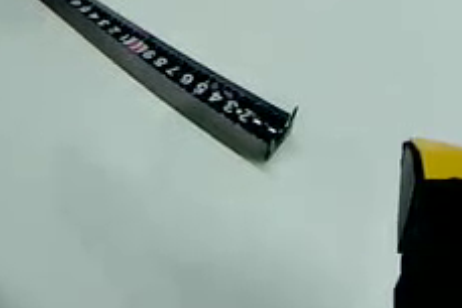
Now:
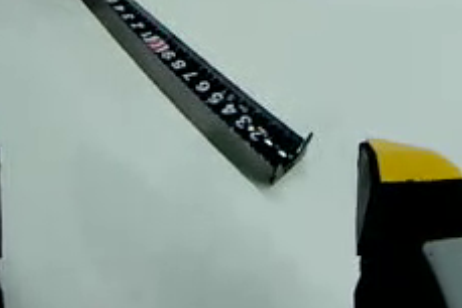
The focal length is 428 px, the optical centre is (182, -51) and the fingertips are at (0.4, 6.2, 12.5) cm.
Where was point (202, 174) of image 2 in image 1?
[191, 159]
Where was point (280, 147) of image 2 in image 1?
[269, 124]
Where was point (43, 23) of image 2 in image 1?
[15, 37]
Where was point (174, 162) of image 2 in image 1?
[160, 152]
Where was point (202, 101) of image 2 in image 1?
[188, 92]
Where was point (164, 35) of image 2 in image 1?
[142, 36]
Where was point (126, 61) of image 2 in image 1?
[105, 64]
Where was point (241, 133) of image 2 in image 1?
[230, 117]
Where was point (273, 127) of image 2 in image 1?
[260, 108]
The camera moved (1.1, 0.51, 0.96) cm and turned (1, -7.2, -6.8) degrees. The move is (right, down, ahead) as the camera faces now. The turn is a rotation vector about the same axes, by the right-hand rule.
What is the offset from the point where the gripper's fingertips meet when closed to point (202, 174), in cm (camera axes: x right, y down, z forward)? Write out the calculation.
Same point in image 1: (191, 159)
Lens distortion: too large to triangulate
Depth ~ 18.3 cm
Right of the camera ~ 1.0 cm
Down from the camera ~ 10.7 cm
Offset = (right, down, depth) - fingertips = (1.0, 10.7, 18.3) - (0.4, 6.2, 12.5) = (0.6, 4.5, 5.8) cm
Between the fingers? no
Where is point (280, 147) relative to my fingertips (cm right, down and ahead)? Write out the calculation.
Same point in image 1: (269, 124)
Lens distortion: too large to triangulate
Depth ~ 17.9 cm
Right of the camera ~ 4.5 cm
Down from the camera ~ 9.2 cm
Offset = (right, down, depth) - fingertips = (4.5, 9.2, 17.9) - (0.4, 6.2, 12.5) = (4.1, 3.0, 5.4) cm
Between the fingers? no
